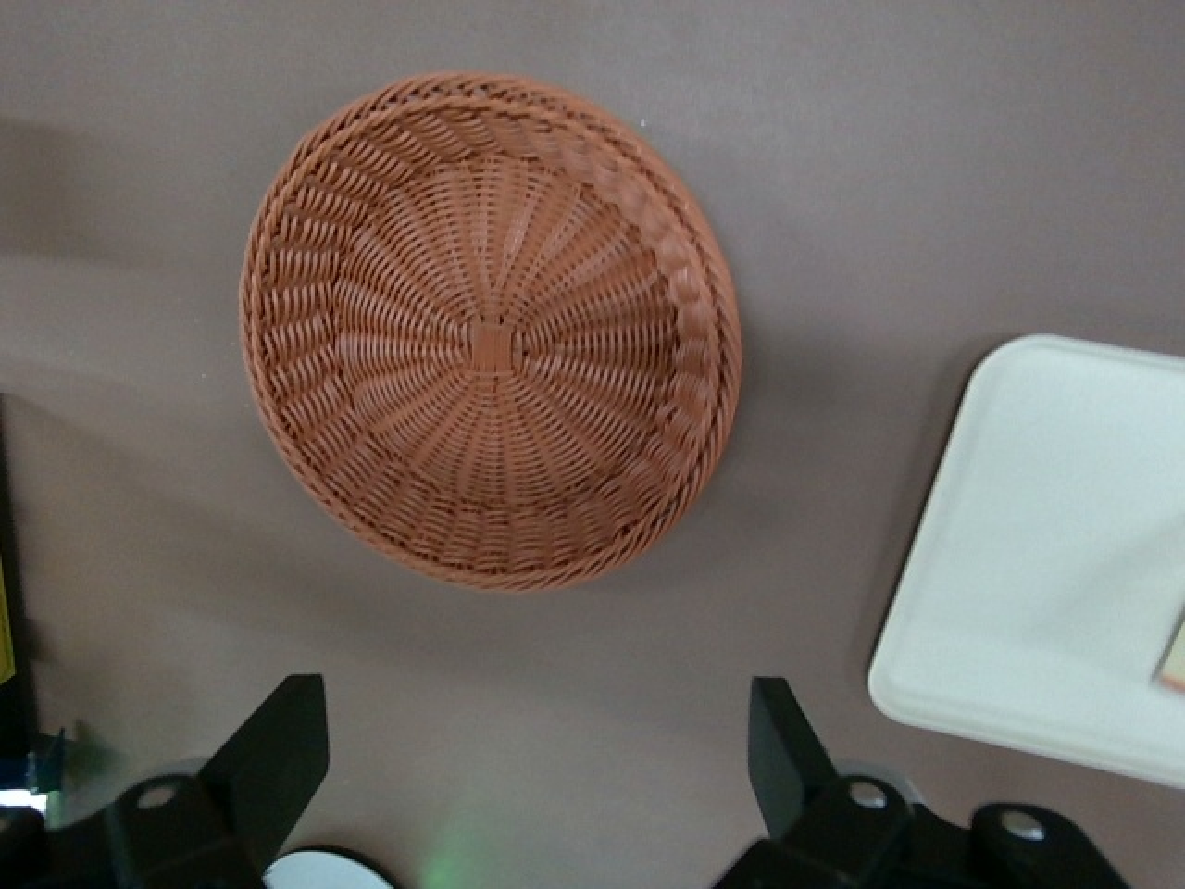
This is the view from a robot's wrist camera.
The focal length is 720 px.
1. I'm curious how wide the basket is.
0.285 metres
2. what is distance of the basket to the camera
0.437 metres
